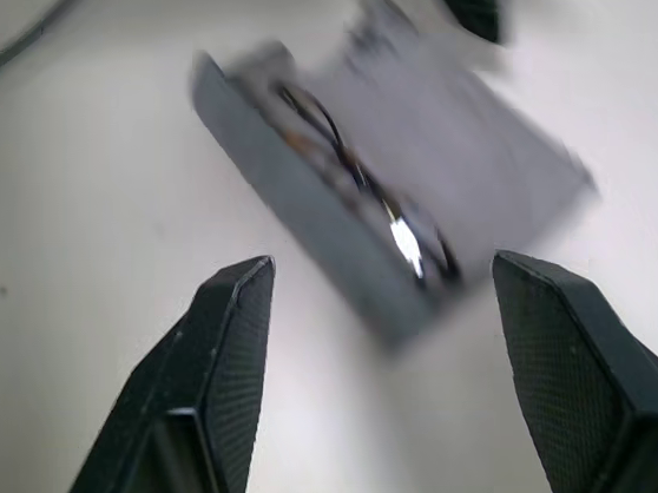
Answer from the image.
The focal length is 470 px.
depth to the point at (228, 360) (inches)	2.7
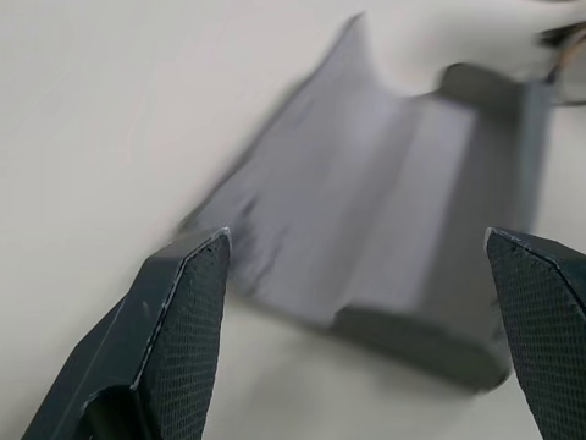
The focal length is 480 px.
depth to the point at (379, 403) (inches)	6.0
